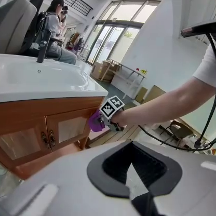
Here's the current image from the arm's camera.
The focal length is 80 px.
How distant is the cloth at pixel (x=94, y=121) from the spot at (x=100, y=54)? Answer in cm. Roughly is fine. 442 centimetres.
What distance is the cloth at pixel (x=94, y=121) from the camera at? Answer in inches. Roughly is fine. 17 inches.
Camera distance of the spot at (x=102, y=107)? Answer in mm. 349 millimetres.
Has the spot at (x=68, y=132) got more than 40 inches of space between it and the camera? No.
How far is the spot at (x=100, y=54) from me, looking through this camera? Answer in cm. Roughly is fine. 376 centimetres.
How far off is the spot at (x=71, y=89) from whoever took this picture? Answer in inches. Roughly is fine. 12 inches.
